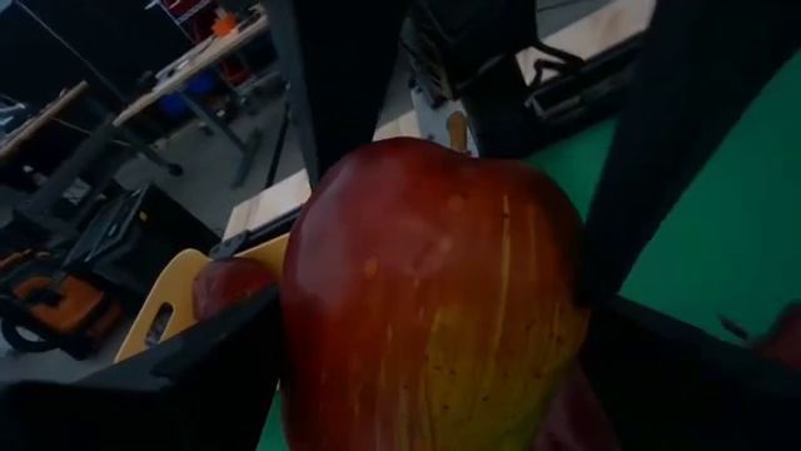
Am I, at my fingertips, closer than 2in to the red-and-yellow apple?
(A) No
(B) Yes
B
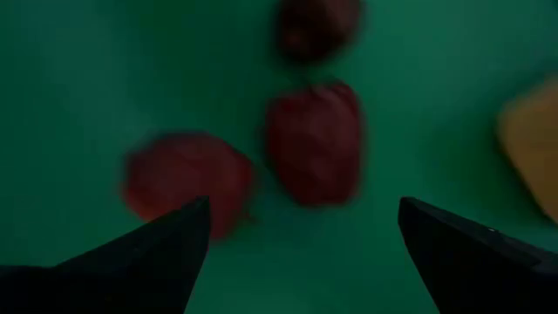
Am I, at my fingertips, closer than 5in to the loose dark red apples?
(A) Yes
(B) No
A
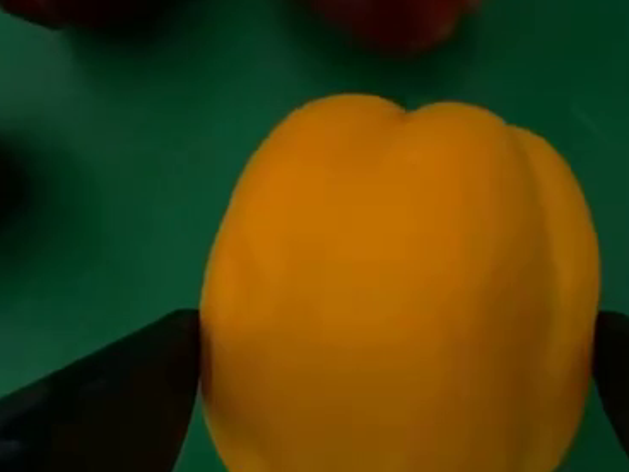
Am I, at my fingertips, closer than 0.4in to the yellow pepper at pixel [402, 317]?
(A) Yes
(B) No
B
